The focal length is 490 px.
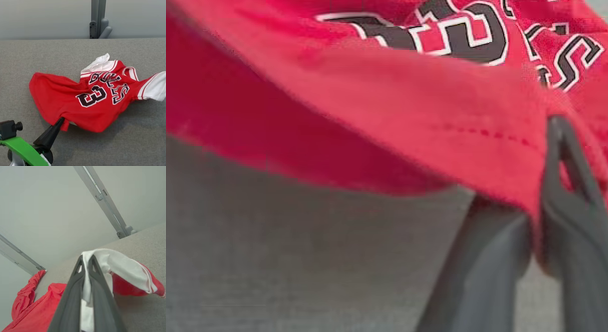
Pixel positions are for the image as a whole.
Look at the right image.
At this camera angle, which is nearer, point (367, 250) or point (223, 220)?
point (223, 220)

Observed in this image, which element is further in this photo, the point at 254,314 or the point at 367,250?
the point at 367,250

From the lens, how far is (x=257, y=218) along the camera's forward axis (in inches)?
8.69

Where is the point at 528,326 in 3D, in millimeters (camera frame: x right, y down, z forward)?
(82, 94, 286)

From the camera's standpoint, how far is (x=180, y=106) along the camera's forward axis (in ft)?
0.659

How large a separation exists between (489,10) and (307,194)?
145 mm

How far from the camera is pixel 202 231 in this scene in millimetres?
209

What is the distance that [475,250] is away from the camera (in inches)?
2.97

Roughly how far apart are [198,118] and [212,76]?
16 mm

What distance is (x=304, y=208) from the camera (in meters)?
0.232

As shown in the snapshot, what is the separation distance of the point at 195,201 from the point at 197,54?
55mm

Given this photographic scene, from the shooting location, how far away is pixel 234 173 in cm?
22.1

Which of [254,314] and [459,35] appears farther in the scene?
[459,35]

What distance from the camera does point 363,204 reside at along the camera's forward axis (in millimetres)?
248

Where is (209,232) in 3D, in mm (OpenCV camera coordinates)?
(-64, 24, 210)

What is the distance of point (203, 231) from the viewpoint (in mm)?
209

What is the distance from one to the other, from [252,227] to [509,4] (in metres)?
0.191
